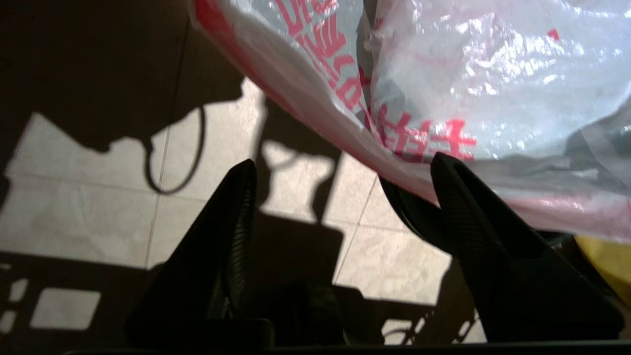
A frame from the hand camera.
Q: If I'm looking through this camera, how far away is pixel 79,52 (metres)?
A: ~0.341 metres
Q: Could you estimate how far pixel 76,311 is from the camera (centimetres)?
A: ~45.3 centimetres
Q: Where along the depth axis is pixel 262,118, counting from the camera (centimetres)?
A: ~42.8 centimetres
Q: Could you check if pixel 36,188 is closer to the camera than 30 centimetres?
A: no
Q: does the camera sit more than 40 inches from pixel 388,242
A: no
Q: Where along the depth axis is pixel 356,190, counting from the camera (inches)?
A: ~20.4 inches
